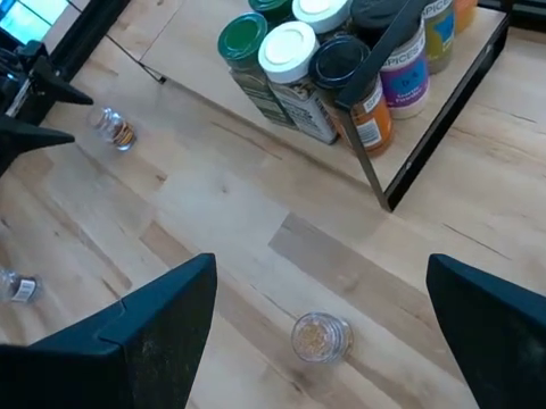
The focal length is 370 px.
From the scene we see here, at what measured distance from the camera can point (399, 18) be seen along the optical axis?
19.7 cm

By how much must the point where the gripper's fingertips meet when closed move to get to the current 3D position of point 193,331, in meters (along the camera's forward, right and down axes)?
(-0.021, -0.034, 0.011)

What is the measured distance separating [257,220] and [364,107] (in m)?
0.189

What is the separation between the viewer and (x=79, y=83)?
0.659 m

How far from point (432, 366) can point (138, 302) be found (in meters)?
0.288

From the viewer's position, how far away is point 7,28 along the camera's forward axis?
2.777 ft

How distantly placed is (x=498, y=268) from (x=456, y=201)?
0.067 m

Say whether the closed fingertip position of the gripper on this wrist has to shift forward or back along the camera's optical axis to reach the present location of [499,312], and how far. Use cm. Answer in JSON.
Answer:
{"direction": "back", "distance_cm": 3.6}

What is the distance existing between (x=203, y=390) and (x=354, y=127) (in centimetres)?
30.1

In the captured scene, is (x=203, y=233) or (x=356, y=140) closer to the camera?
(x=356, y=140)

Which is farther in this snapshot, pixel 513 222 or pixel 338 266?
pixel 338 266

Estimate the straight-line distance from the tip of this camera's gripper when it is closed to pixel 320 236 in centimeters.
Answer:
26.3

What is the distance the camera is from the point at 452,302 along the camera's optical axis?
0.295ft

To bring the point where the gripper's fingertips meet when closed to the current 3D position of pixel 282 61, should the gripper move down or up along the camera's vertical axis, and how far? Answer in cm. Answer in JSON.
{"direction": "up", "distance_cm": 12.1}

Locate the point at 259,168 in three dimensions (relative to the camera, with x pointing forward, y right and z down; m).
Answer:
(0.429, -0.014, -0.041)

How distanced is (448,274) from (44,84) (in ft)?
1.861

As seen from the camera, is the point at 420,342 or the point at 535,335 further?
the point at 420,342

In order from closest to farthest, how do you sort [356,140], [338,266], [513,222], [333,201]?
[356,140] < [513,222] < [338,266] < [333,201]

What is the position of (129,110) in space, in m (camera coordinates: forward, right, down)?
(0.571, -0.219, -0.143)

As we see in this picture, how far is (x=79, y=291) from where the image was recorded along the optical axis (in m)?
0.486

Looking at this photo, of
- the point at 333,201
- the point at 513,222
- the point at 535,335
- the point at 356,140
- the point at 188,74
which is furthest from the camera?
the point at 188,74

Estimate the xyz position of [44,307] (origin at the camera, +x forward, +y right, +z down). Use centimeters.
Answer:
(50.4, -30.6, 13.8)

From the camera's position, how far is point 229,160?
45.2 centimetres

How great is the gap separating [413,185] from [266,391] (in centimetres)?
23.7

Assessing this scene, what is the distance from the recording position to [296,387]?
1.081 ft

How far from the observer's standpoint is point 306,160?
0.405 meters

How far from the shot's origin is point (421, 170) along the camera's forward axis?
34.7 centimetres
